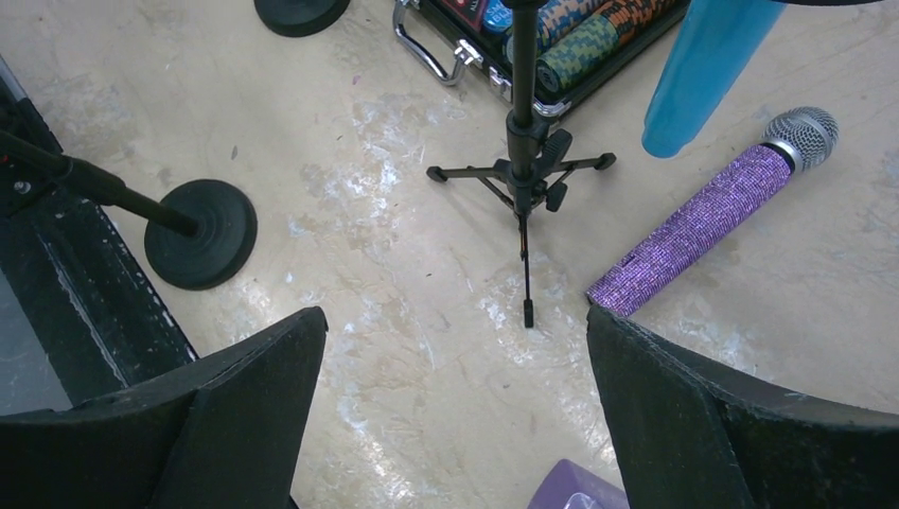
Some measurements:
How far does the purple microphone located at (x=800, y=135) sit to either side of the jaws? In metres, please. 0.266 to the right
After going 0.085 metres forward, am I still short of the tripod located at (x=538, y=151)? Yes.
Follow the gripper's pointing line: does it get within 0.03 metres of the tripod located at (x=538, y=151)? No.
